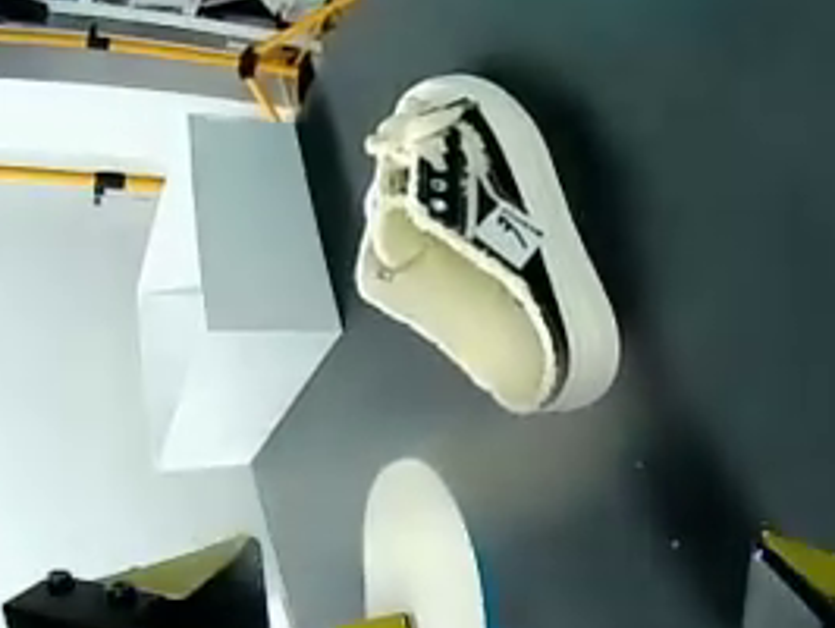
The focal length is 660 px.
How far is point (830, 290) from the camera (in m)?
0.279
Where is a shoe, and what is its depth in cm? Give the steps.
Position in the image: (447, 142)
Edges: (365, 300), (569, 217)
Span in the image = √((569 − 365)² + (300 − 217)²) = 220 px
Actual span ≈ 13.2 cm
Distance from the camera = focal length × actual span ÷ span in the image = 660 × 13.2 ÷ 220 = 39.6 cm
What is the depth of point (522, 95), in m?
0.439
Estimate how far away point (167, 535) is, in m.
1.441
